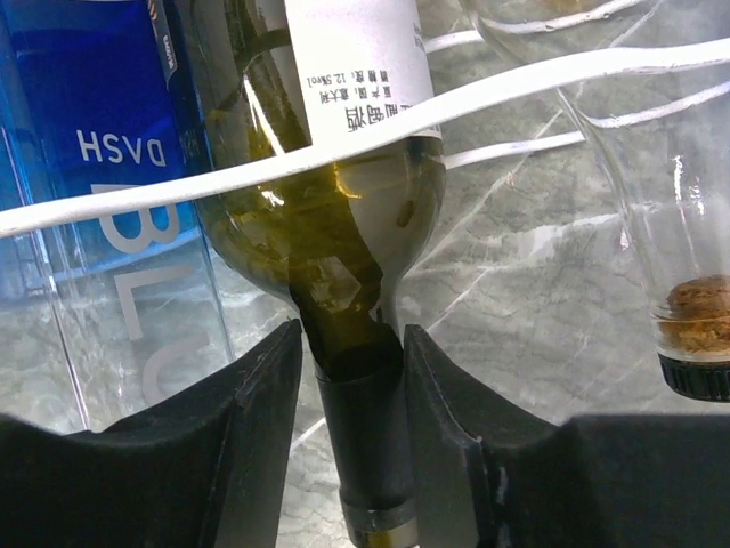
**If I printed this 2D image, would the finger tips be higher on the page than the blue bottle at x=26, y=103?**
no

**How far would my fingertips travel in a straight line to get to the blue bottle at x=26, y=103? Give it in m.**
about 0.104 m

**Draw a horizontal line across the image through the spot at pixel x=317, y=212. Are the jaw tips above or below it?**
below

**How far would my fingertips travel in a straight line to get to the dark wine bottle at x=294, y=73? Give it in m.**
about 0.074 m

